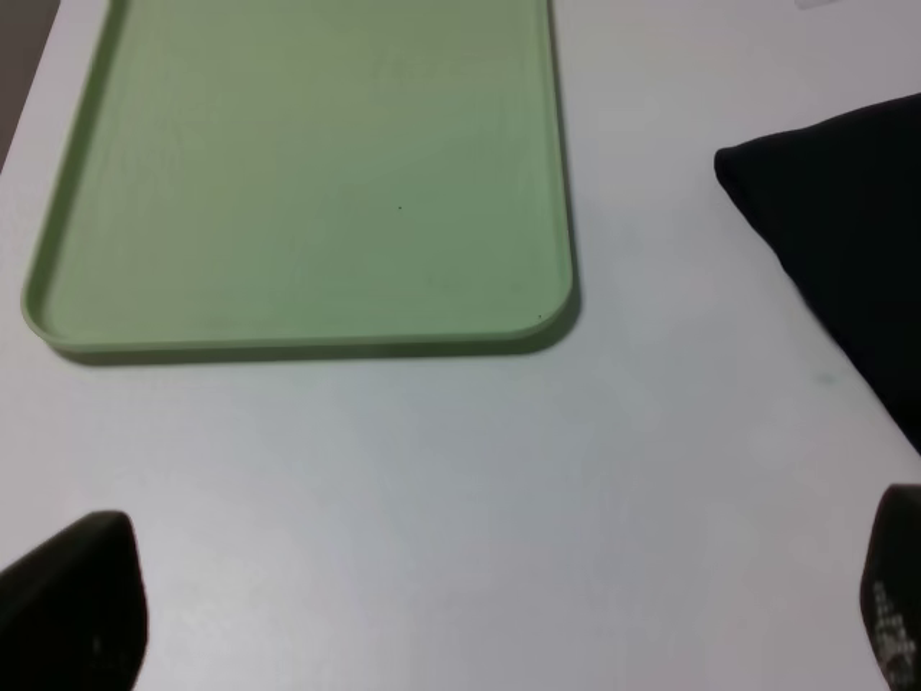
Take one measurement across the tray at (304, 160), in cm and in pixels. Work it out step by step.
True span: about 26.8 cm
Edges: (56, 182), (566, 182)
Apparent span = 566 - 56 = 510 px
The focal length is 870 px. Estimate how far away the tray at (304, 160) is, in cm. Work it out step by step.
Depth = focal length * true span / apparent span = 870 * 26.8 / 510 = 45.7 cm
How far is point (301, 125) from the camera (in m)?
0.489
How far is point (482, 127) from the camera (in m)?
0.483
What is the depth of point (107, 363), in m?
0.415
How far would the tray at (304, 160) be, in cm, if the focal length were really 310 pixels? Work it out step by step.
Depth = focal length * true span / apparent span = 310 * 26.8 / 510 = 16.3 cm
